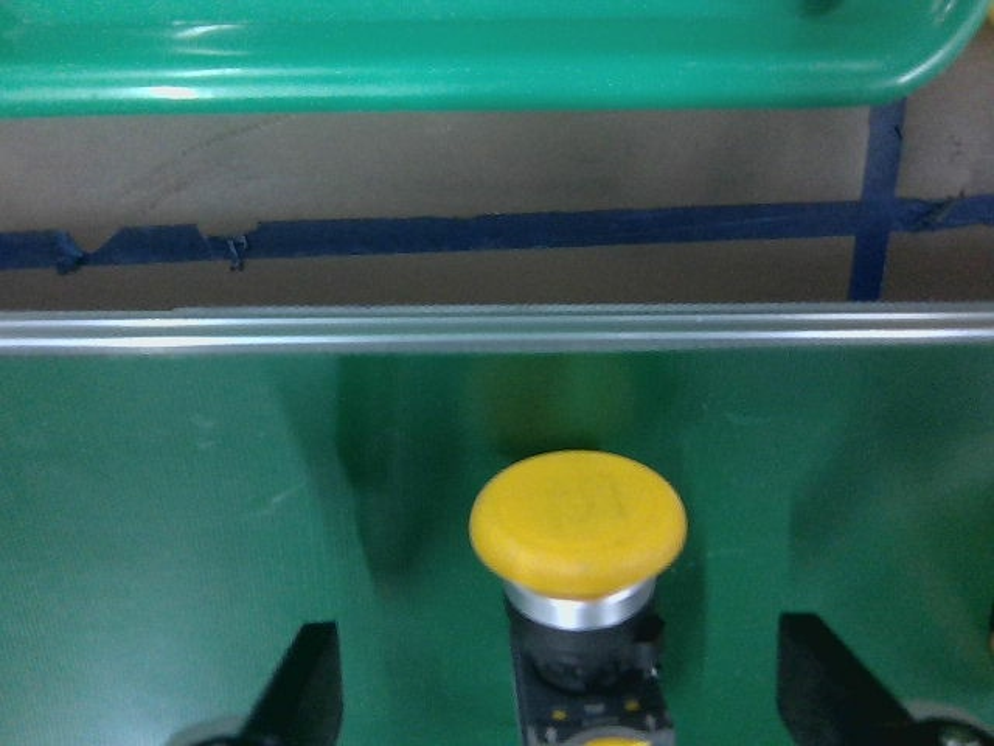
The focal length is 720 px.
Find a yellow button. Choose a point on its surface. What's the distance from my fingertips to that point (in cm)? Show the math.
Where the fingertips would meet: at (553, 633), depth ~ 16.0 cm
Yellow button: at (570, 524), depth ~ 14.0 cm
Ahead = object depth - fingertip depth = 14.0 - 16.0 = -2.0 cm
Right of the fingertips ~ 0.2 cm
Down from the fingertips ~ -2.8 cm
Total distance = sqrt(ahead**2 + right**2 + down**2) = sqrt((-2.0)**2 + 0.2**2 + (-2.8)**2) = 3.4 cm
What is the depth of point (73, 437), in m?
0.14
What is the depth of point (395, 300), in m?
0.20
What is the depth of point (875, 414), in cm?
15.4
